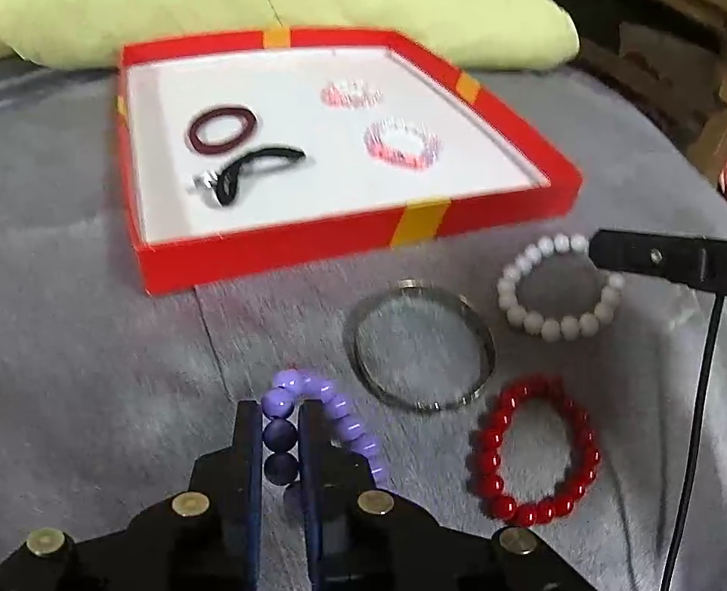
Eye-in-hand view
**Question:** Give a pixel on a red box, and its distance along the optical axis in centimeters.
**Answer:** (x=425, y=221), 23.1 cm

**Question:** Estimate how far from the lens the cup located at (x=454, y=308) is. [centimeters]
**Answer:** no cup in this image

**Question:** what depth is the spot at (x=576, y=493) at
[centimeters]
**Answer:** 15.8

